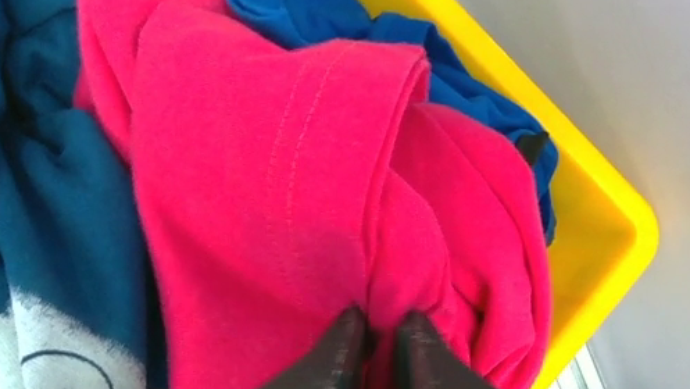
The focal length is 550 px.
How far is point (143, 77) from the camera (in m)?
0.141
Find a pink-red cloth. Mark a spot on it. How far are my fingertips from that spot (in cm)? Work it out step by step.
Where the fingertips would meet: pixel (384, 325), depth ~ 14.9 cm
Pink-red cloth: pixel (304, 186), depth ~ 12.8 cm
Ahead = object depth - fingertip depth = 12.8 - 14.9 = -2.1 cm
Right of the fingertips ~ -1.8 cm
Down from the fingertips ~ -3.5 cm
Total distance = sqrt(ahead**2 + right**2 + down**2) = sqrt((-2.1)**2 + (-1.8)**2 + (-3.5)**2) = 4.5 cm
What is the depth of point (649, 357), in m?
0.282
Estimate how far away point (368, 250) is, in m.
0.128
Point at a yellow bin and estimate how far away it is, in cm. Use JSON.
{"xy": [607, 228], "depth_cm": 23.2}
